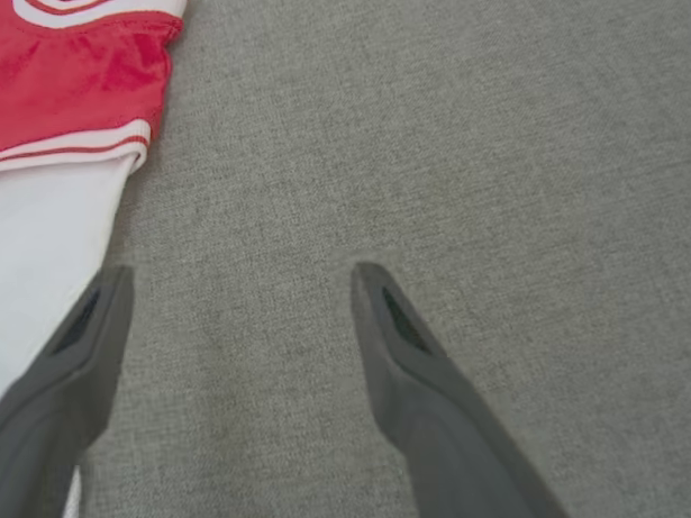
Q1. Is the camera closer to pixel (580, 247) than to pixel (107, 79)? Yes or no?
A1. yes

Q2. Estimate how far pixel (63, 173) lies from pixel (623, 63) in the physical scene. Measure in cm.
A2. 18.0cm

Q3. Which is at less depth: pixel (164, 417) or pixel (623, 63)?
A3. pixel (164, 417)

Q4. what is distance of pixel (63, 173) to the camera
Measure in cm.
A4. 16.7cm

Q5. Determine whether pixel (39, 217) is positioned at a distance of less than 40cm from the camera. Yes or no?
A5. yes

